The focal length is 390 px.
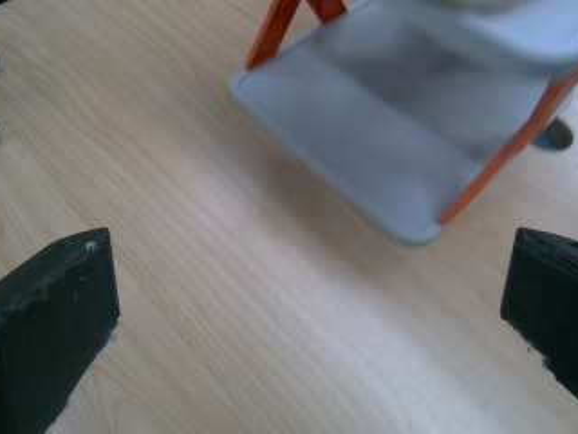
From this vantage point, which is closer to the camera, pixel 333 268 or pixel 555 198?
pixel 333 268

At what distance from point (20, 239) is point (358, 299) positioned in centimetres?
27.5

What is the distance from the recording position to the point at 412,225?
0.314 m

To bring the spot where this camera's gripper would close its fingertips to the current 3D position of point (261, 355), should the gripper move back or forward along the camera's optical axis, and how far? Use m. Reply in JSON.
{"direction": "forward", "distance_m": 0.160}

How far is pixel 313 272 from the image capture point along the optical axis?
302mm

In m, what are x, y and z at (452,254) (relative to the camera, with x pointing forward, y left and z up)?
(0.311, -0.127, -0.029)

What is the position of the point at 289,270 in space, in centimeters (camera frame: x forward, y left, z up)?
(30.2, 0.0, -4.1)

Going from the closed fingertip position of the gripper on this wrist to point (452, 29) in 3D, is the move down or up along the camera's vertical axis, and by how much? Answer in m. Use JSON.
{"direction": "up", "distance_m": 0.103}

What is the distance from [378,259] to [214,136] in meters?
0.185

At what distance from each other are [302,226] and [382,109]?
14.3 centimetres

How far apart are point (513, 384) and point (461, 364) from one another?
1.37 inches

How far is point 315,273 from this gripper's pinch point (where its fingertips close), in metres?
0.193

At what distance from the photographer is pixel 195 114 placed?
1.233ft

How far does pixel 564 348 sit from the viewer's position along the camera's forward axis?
0.246 ft

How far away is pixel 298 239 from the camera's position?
0.315m

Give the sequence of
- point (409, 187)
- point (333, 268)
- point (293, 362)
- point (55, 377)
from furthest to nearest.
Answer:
point (409, 187)
point (333, 268)
point (293, 362)
point (55, 377)

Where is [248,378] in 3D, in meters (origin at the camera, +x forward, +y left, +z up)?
(0.265, 0.028, -0.110)

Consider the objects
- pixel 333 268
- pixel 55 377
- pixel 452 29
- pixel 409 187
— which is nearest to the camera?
pixel 55 377

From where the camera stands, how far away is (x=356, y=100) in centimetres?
37.8

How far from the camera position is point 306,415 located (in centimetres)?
25.6

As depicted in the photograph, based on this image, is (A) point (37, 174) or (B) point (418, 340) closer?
(B) point (418, 340)

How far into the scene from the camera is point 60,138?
36.2 centimetres

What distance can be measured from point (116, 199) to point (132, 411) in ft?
0.551

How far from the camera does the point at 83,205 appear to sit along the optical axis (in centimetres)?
32.8

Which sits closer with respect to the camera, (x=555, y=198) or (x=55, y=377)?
(x=55, y=377)

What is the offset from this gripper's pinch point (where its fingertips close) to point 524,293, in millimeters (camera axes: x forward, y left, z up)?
(-29, -45, -10)

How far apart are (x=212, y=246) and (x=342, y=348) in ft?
0.409
